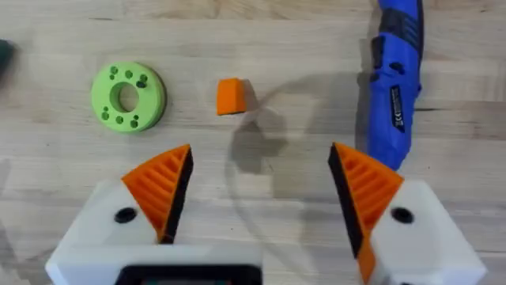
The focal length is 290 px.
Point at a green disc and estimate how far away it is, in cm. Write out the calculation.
Pixel: (122, 74)
Edges: (92, 96), (164, 96)
Span in pixels = 164 - 92 = 72 px
Real span ~ 9.1 cm
Distance = focal length * real span / span in pixels = 290 * 9.1 / 72 = 36.7 cm
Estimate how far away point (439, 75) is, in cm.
34.4
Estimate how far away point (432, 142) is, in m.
0.35
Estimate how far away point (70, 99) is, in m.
0.38
